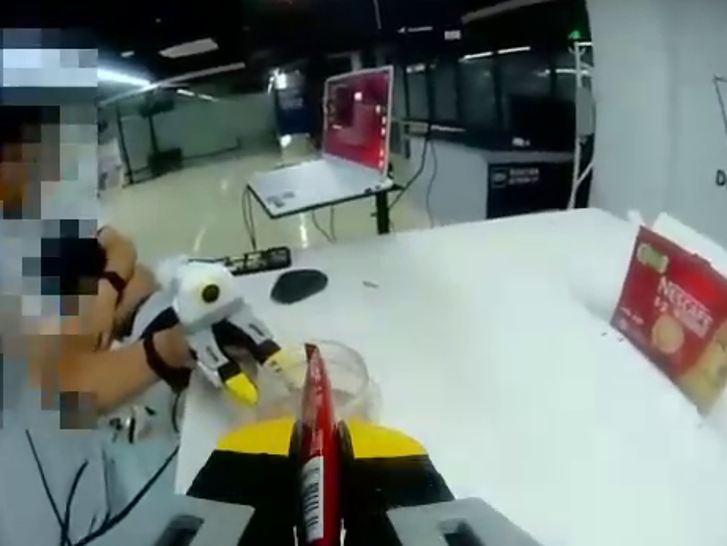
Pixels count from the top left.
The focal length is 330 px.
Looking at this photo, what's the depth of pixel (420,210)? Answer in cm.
Approx. 299.0 cm
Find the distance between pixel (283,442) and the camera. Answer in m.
Approx. 0.087 m
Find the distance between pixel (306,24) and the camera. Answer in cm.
Approx. 57.2 cm
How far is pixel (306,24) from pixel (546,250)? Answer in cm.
Approx. 71.5 cm
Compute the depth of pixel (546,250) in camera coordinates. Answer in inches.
Approx. 25.7 in
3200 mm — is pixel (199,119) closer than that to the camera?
Nope
